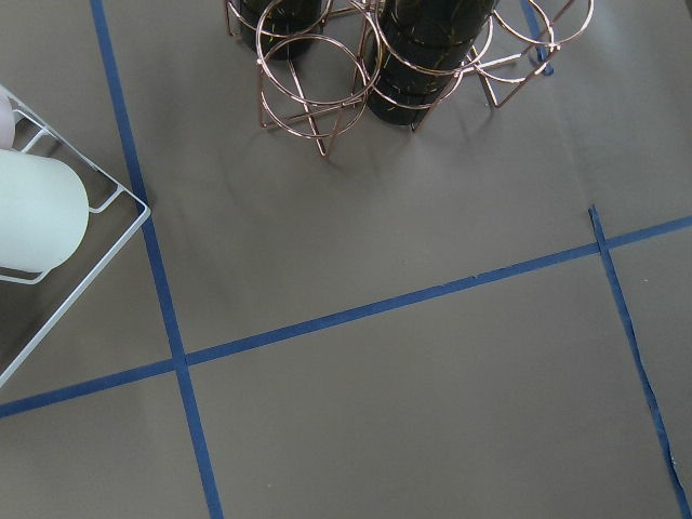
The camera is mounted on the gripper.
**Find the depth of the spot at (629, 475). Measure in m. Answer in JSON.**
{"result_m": 0.457}

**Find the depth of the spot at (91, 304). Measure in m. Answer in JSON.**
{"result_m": 0.406}

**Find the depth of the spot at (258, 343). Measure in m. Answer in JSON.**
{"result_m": 0.422}

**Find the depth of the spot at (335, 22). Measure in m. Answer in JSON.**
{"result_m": 0.471}

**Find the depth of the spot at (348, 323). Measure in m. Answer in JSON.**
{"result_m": 0.435}

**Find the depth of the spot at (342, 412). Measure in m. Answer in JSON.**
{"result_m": 0.425}

